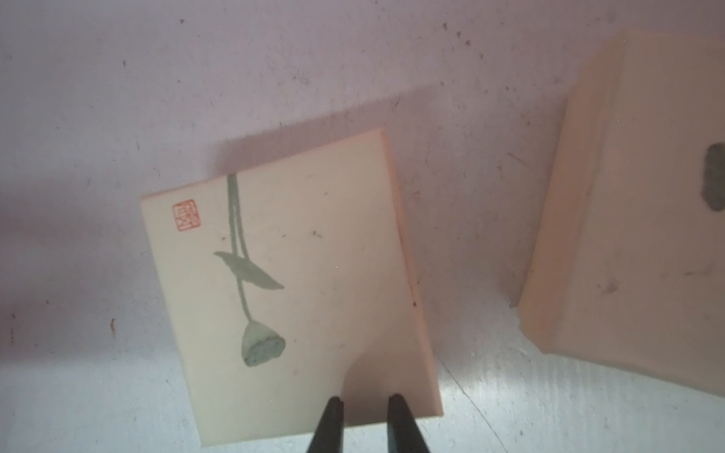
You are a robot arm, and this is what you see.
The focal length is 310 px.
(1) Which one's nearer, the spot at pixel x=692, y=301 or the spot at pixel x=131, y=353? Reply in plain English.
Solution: Of the spot at pixel x=692, y=301 and the spot at pixel x=131, y=353, nearest the camera position is the spot at pixel x=692, y=301.
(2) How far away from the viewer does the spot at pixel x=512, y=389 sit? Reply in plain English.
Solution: The depth of the spot at pixel x=512, y=389 is 12.6 cm.
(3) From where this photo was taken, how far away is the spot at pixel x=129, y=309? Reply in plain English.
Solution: The estimated depth of the spot at pixel x=129, y=309 from the camera is 15.6 cm.
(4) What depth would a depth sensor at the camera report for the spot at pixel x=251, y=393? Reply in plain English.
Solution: Along the camera's viewing axis, the spot at pixel x=251, y=393 is 10.7 cm out.
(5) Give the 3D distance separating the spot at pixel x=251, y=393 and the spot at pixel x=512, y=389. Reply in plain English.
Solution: In the real scene, the spot at pixel x=251, y=393 and the spot at pixel x=512, y=389 are separated by 10.6 cm, point to point.
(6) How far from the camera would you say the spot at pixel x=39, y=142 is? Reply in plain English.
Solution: The camera depth at the spot at pixel x=39, y=142 is 16.3 cm.
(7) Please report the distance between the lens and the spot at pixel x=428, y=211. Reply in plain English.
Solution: The photo places the spot at pixel x=428, y=211 at a depth of 13.0 cm.
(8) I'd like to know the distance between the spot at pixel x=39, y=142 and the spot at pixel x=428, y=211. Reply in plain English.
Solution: The spot at pixel x=39, y=142 and the spot at pixel x=428, y=211 are 20.3 cm apart.
